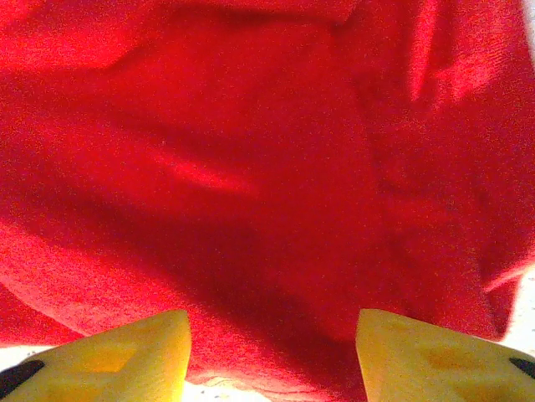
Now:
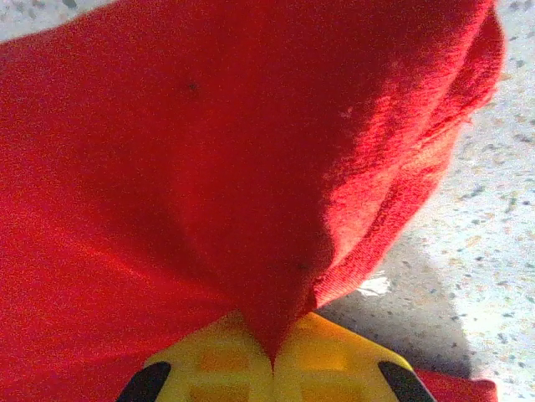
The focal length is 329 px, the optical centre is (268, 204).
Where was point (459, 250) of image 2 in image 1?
out of view
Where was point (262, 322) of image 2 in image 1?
on the gripper
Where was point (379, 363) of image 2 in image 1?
on the gripper
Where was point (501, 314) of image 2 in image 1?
out of view
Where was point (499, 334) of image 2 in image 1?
out of view
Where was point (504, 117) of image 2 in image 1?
out of view
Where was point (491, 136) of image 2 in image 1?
out of view
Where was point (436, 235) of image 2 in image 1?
out of view
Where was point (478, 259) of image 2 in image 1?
out of view
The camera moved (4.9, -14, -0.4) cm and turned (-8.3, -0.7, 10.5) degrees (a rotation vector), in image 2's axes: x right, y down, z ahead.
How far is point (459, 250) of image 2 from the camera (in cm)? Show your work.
Same point in image 1: out of view, so can't triangulate
Depth ≈ 10.8 cm
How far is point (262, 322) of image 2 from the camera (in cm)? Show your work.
Same point in image 1: it moves with the camera, so can't triangulate
Depth ≈ 8.1 cm
